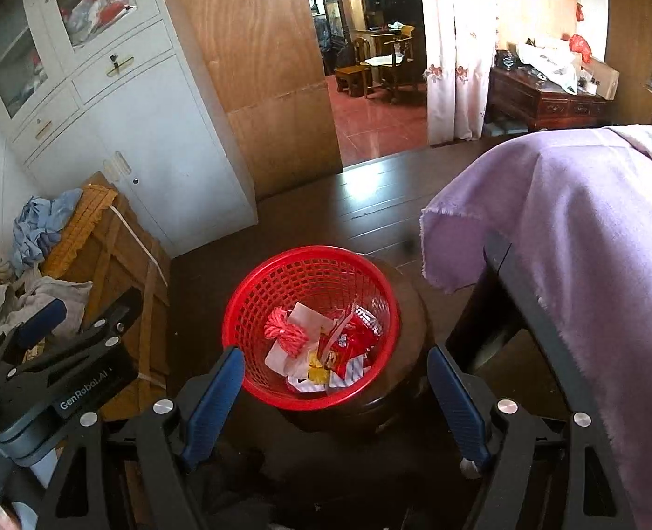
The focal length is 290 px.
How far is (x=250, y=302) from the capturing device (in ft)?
1.266

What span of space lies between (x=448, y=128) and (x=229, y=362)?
1.971m

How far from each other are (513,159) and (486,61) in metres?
1.798

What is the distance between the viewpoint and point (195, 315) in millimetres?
1087

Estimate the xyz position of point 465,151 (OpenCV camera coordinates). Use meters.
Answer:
(0.845, -0.701, 1.510)

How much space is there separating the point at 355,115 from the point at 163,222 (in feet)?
6.176

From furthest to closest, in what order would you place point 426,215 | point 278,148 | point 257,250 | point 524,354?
point 278,148, point 257,250, point 524,354, point 426,215

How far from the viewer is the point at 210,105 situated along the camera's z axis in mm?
962

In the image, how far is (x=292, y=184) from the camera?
5.446 ft

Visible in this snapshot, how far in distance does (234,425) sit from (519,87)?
2.157 meters

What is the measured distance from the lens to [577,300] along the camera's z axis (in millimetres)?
121

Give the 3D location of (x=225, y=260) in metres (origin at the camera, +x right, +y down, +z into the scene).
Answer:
(-0.456, -0.021, 1.247)

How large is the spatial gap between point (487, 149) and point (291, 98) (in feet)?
3.962

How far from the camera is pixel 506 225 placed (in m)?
0.182

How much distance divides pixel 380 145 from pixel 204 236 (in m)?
1.339

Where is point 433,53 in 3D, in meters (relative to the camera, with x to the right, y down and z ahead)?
(0.595, -1.221, 1.228)

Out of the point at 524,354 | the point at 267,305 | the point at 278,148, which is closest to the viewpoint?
the point at 267,305

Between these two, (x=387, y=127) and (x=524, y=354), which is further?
(x=387, y=127)

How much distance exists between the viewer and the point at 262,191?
1625 millimetres

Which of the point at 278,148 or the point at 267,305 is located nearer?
the point at 267,305

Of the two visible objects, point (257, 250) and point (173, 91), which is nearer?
point (173, 91)

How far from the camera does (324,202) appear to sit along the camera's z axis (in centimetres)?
140.7

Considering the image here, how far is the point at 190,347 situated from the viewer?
1.000 metres
